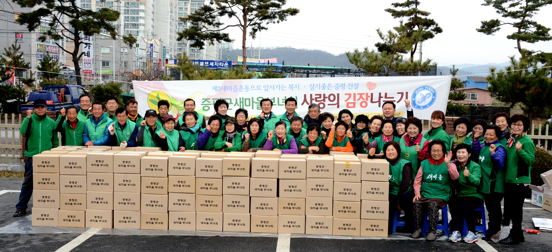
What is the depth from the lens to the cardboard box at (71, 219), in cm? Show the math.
Edge pixels: (58, 218), (85, 218)
True span parallel to the image plane ≈ 32.7 cm
Span in the image = 85 - 58 = 27 px
Focal length ≈ 370 px
Depth = focal length × true span / span in the image = 370 × 32.7 / 27 = 448.1 cm
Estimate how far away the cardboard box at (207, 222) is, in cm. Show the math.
Edge pixels: (195, 221), (222, 221)
True span parallel to the image plane ≈ 31.9 cm
Span in the image = 222 - 195 = 27 px
Depth = focal length × true span / span in the image = 370 × 31.9 / 27 = 437.1 cm
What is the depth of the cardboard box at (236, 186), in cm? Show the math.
Edge pixels: (222, 185), (249, 185)
True span parallel to the image plane ≈ 31.5 cm
Span in the image = 249 - 222 = 27 px
Depth = focal length × true span / span in the image = 370 × 31.5 / 27 = 431.7 cm
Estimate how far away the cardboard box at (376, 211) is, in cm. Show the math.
Edge pixels: (360, 210), (388, 210)
True span parallel to the image plane ≈ 32.3 cm
Span in the image = 388 - 360 = 28 px
Depth = focal length × true span / span in the image = 370 × 32.3 / 28 = 426.8 cm
